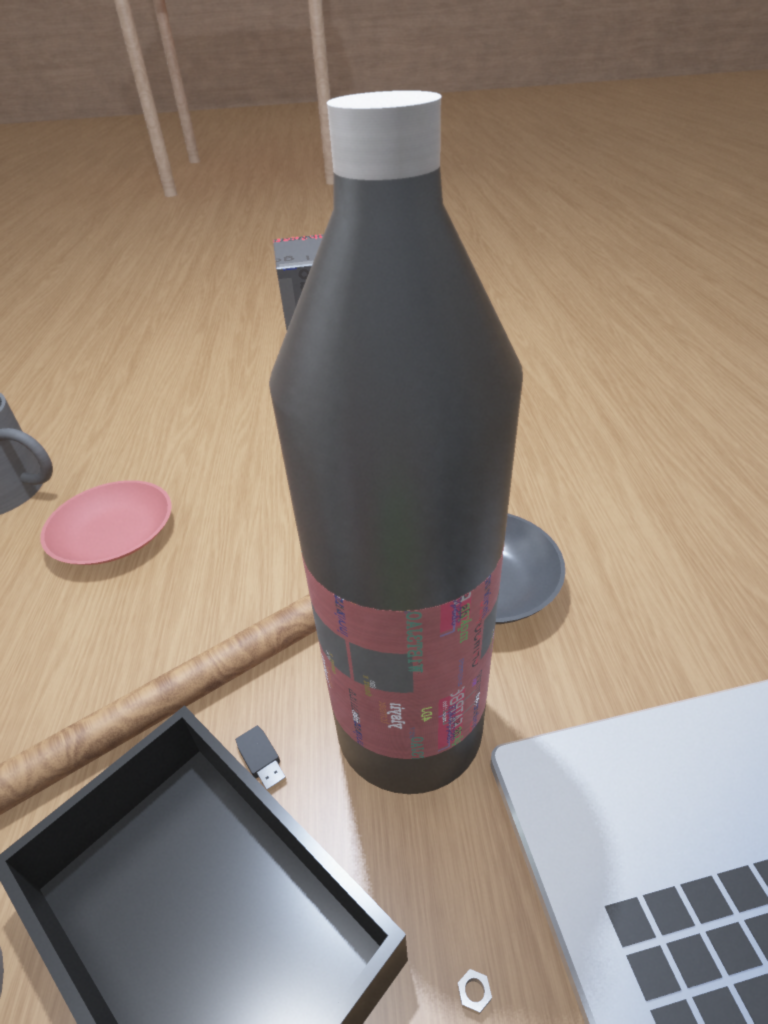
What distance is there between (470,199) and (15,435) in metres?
1.073

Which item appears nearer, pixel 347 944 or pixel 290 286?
pixel 347 944

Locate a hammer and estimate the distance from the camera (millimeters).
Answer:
(150, 704), 352 millimeters

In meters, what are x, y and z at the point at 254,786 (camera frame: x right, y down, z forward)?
(-0.064, 0.135, 0.294)

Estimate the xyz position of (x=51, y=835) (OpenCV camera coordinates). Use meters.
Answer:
(-0.161, 0.156, 0.289)

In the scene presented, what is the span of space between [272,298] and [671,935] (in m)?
0.853

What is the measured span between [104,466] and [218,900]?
417 millimetres

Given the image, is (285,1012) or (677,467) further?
(677,467)

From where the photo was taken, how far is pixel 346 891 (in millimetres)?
259

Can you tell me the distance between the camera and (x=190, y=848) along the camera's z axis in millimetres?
310

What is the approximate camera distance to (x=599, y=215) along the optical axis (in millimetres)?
1121

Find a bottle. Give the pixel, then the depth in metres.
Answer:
(398, 451), 0.179 metres

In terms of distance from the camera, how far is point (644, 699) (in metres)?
0.364

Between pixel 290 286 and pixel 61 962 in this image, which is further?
pixel 290 286

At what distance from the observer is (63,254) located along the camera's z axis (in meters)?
1.102

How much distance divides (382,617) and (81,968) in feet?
0.698

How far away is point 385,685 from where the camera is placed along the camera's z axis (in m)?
0.261

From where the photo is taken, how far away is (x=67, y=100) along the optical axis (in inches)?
98.10

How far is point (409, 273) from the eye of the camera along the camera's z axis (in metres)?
0.166
